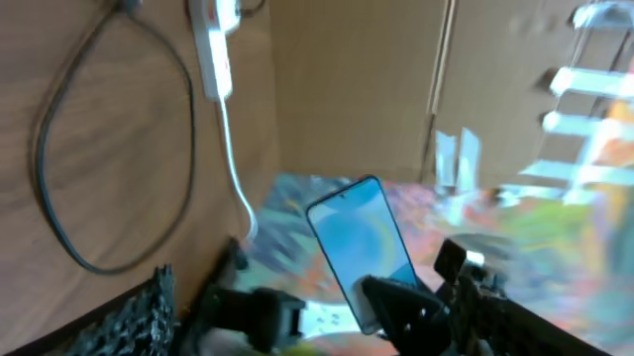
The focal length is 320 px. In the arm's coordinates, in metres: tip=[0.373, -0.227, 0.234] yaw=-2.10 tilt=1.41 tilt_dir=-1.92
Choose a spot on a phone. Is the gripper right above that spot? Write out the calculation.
Phone: at (351, 218)
Spot straight below the gripper: left of the image
Offset right in the image: about 0.200 m
Offset up in the image: about -0.059 m
Image right, in the arm's axes = (cos(yaw), sin(yaw)) = (cos(-2.10), sin(-2.10)) = (-0.505, -0.863)
Image up, in the arm's axes = (-sin(yaw), cos(yaw)) = (0.863, -0.505)
Move = offset right * image right + offset up * image up = 0.200 * (-0.505, -0.863) + (-0.059) * (0.863, -0.505) = (-0.152, -0.143) m
New position = tip + move = (0.373, -0.227) + (-0.152, -0.143) = (0.221, -0.370) m
Length of the move = sqrt((-0.152)^2 + (-0.143)^2) = 0.209 m
Lined up (within 0.02 m)? 0.209 >= 0.02, so no
